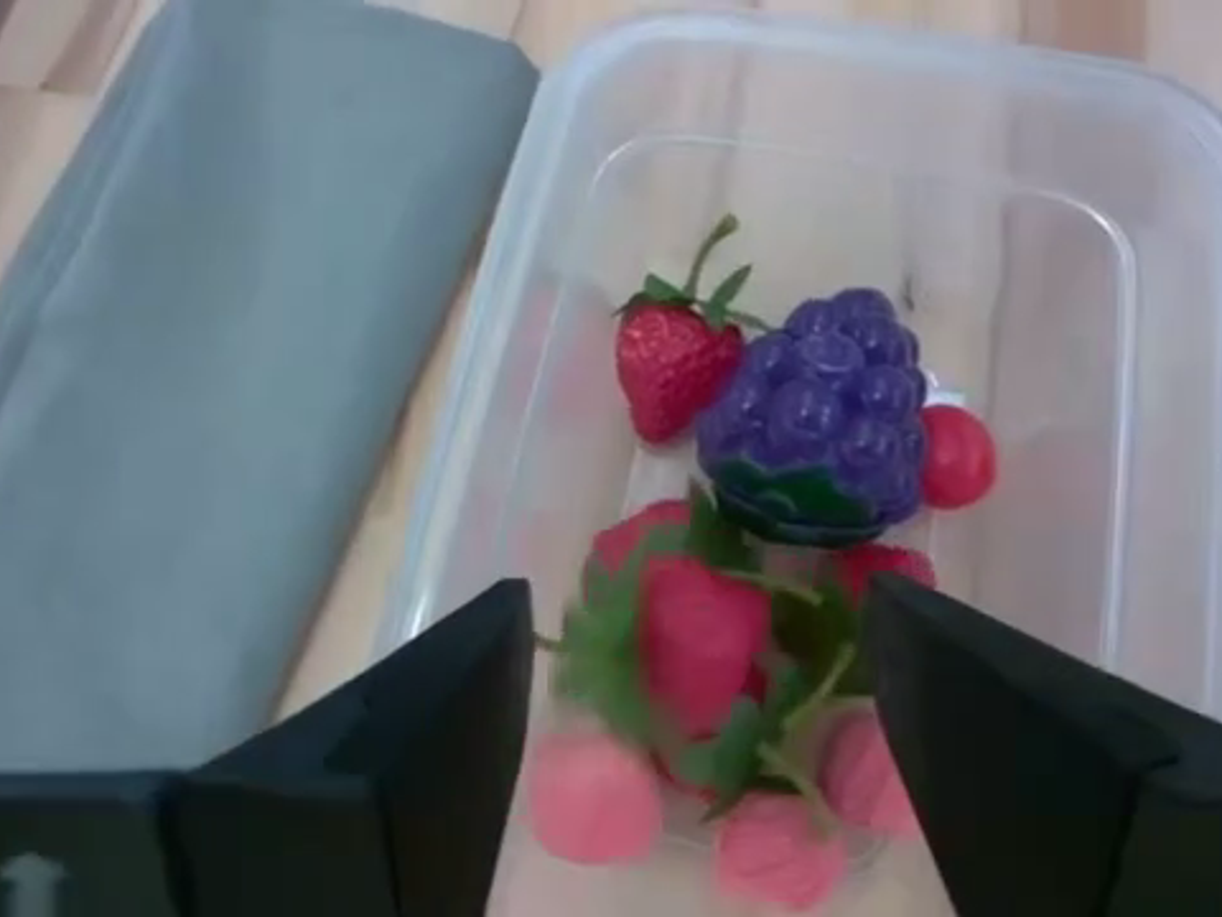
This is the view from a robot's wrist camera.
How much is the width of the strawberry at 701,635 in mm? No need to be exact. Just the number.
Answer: 22
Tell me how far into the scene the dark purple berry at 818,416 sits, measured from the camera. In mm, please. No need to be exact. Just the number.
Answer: 161
